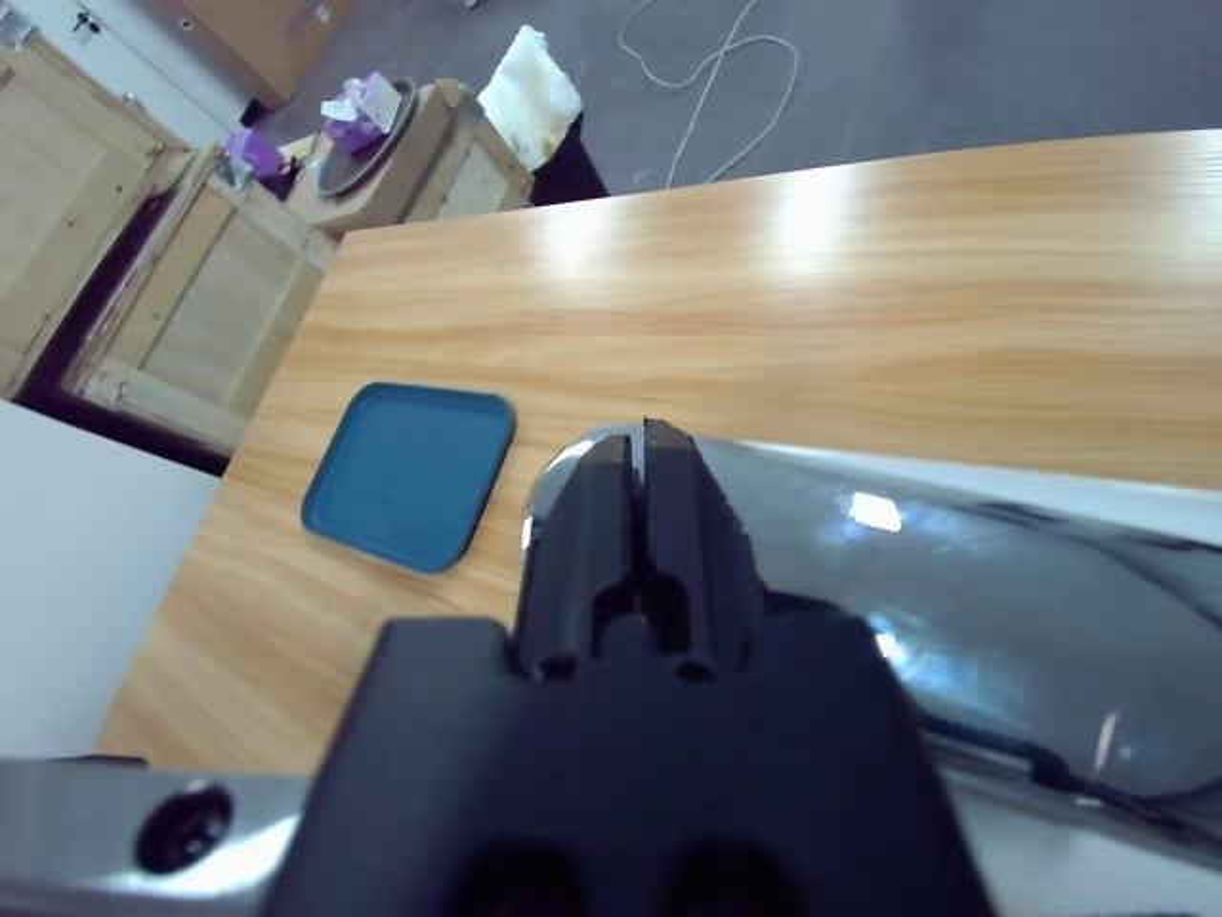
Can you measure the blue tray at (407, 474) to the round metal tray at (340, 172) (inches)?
35.5 inches

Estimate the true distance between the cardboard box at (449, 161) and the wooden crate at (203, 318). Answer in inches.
23.3 inches

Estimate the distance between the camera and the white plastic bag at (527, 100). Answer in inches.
57.3 inches

